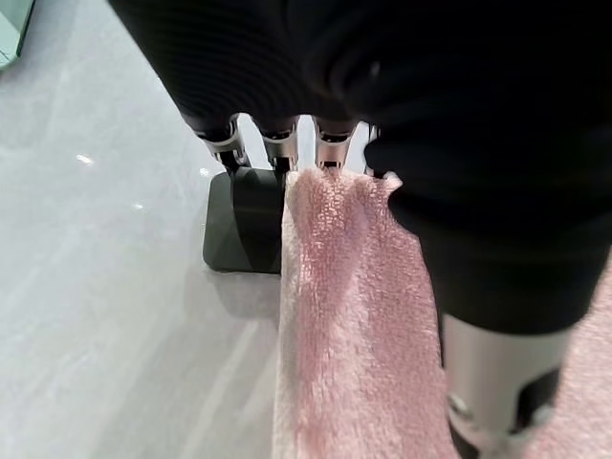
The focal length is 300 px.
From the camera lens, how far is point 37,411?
6.86 inches

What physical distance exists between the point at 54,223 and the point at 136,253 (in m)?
0.06

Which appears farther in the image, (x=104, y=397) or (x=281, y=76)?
(x=104, y=397)

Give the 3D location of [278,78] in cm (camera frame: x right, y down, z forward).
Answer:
(-0.8, -4.1, 7.3)

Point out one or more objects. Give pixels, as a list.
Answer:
- bracket (239,219)
- cloth (354,316)

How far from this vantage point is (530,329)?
61 mm

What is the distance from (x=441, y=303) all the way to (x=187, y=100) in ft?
0.29

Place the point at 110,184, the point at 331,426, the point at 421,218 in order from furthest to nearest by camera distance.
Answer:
the point at 110,184 > the point at 331,426 > the point at 421,218

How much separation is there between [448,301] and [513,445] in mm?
50

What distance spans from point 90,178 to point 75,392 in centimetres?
13.9

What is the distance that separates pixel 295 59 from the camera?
6.4cm

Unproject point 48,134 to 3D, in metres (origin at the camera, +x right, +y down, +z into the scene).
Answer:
(-0.186, -0.080, 0.210)

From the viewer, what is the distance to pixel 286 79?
7.3 centimetres

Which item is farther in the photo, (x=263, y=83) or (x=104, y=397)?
(x=104, y=397)

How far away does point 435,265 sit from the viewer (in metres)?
0.07

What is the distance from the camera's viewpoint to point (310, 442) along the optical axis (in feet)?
0.52

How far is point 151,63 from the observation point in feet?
0.24

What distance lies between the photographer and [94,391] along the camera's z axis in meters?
0.18
